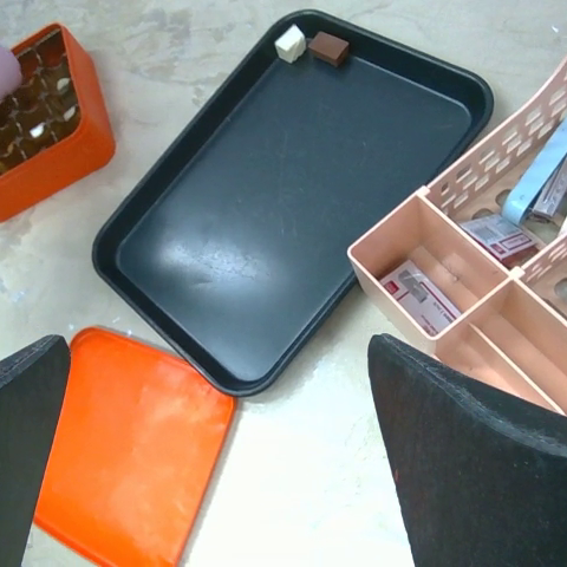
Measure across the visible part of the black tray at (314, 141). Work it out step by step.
Real span: about 34.0 cm
Edges: (162, 334), (402, 46)
Span in the image = sqrt((402 - 162)^2 + (334 - 46)^2) = 375 px
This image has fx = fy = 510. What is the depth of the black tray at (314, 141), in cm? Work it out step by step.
Distance = focal length * real span / span in the image = 510 * 34.0 / 375 = 46.2 cm
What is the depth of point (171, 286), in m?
0.500
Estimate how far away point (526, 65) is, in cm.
43.8
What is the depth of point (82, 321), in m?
0.528
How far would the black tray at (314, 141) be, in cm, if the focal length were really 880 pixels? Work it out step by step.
Distance = focal length * real span / span in the image = 880 * 34.0 / 375 = 79.8 cm
